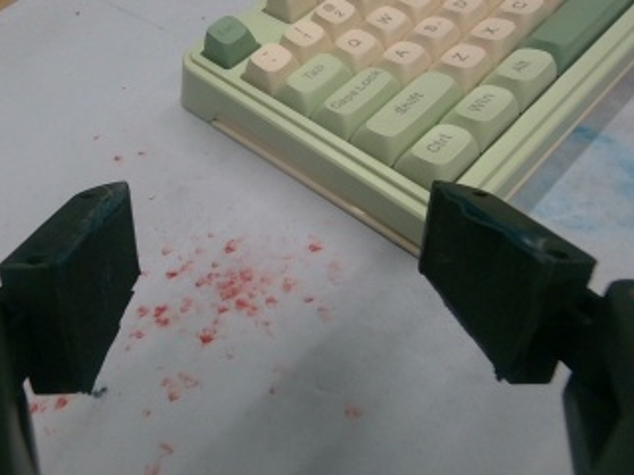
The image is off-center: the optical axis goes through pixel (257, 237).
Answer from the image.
How is the Ctrl key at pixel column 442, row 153 positioned relative to the camera? Give its x, y, z in metres, where the axes are x right, y down, z forward.
(0.058, -0.027, 0.134)
